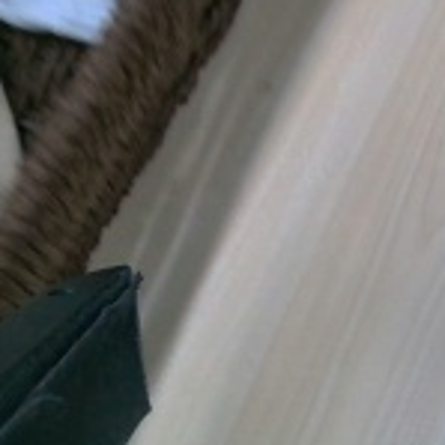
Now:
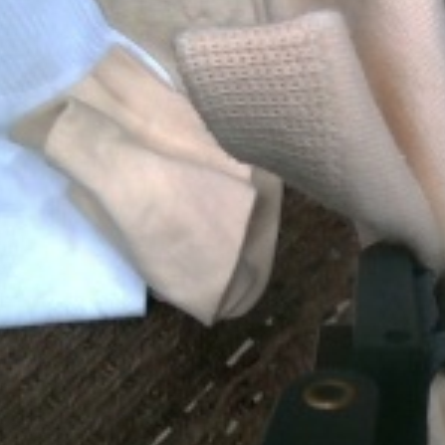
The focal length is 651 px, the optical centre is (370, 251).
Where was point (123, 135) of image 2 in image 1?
out of view
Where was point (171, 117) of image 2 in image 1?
out of view
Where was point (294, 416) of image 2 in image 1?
on the gripper
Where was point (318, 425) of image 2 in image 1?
on the gripper
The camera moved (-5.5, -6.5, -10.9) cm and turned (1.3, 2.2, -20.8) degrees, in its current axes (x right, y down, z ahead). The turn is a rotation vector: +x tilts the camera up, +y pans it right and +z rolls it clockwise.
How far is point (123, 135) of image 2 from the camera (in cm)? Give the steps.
Same point in image 1: out of view, so can't triangulate
Estimated depth ≈ 24.5 cm
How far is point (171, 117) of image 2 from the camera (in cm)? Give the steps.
Same point in image 1: out of view, so can't triangulate
Estimated depth ≈ 26.9 cm
